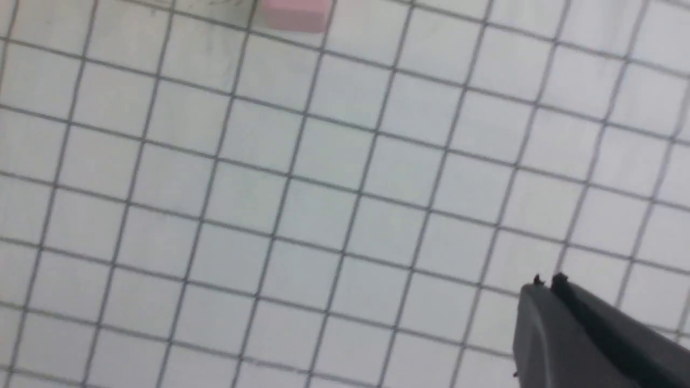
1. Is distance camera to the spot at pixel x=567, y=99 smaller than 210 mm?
No
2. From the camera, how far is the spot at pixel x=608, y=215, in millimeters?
About 341 mm
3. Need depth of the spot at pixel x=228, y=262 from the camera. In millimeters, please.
About 340 mm
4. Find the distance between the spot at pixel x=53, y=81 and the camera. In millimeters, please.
About 331 mm
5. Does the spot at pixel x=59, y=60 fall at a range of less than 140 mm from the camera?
No
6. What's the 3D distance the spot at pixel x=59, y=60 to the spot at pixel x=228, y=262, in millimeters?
About 177 mm
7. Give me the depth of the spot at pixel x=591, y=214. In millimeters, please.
About 341 mm
